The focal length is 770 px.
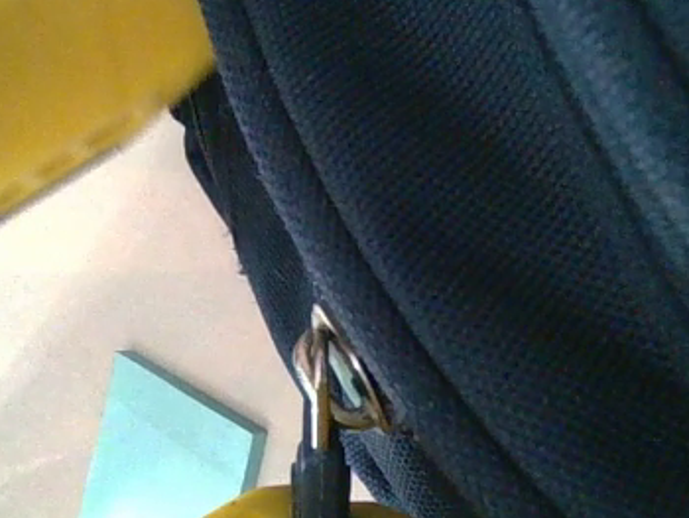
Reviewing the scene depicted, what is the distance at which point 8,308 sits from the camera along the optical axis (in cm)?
35.0

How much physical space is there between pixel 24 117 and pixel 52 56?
12 millimetres

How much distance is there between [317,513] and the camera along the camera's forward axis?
78mm

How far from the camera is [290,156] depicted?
0.076 m

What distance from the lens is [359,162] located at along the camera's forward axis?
0.238 ft

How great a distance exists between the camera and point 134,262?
291 millimetres

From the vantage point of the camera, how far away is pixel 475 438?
0.227 feet

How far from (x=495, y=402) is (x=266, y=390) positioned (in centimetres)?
18.4

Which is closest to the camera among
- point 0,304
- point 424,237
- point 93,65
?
point 424,237

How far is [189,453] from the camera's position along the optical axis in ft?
0.855

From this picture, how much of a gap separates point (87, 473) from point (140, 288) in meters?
0.083

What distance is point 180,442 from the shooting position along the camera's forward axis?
10.38 inches

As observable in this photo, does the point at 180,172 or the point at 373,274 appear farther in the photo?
the point at 180,172

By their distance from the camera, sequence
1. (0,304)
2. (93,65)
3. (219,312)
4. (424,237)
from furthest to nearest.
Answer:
(0,304), (219,312), (93,65), (424,237)

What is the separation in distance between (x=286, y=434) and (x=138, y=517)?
0.078 meters

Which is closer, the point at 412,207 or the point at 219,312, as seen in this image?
the point at 412,207

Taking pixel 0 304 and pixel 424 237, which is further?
pixel 0 304

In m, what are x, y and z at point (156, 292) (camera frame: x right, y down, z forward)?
(-0.069, 0.012, 0.281)

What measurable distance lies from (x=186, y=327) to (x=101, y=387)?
0.189ft

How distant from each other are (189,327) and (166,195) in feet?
0.162

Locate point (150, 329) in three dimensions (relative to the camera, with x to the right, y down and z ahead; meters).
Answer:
(-0.072, 0.026, 0.283)

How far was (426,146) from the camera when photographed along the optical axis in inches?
2.89

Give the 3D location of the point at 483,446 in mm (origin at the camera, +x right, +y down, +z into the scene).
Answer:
(12, 17, 69)
